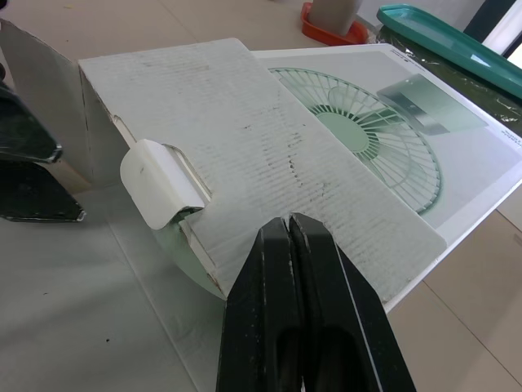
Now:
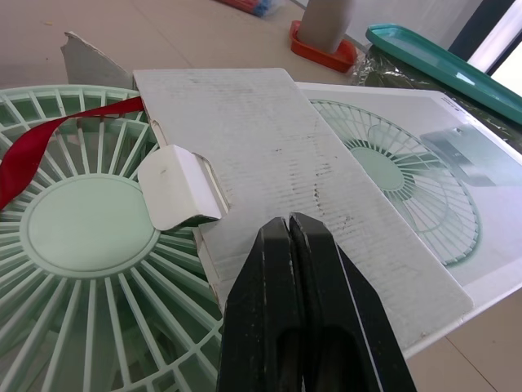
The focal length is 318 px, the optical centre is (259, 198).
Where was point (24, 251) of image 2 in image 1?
out of view
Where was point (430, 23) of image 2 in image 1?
[446, 4]
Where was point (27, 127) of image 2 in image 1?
out of view
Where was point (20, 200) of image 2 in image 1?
out of view
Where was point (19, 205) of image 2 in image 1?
out of view
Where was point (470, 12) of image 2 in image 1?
out of view
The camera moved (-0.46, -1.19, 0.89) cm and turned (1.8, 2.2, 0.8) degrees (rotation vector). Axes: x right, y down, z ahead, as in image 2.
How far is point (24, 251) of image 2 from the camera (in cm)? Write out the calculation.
In image 1: out of view, so can't triangulate
Depth ≈ 8.8 cm
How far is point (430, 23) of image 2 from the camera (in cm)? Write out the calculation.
In image 1: (446, 4)
Lens distortion: too large to triangulate
Depth ≈ 56.5 cm
